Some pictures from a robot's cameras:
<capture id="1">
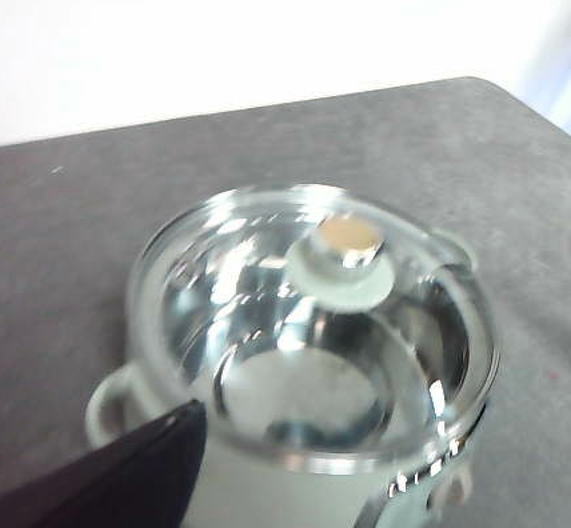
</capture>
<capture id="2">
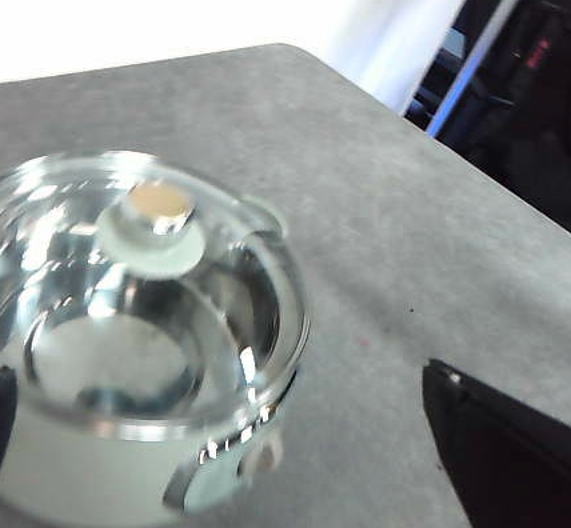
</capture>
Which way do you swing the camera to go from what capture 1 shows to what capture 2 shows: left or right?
Right.
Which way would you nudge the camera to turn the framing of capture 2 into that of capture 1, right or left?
Left.
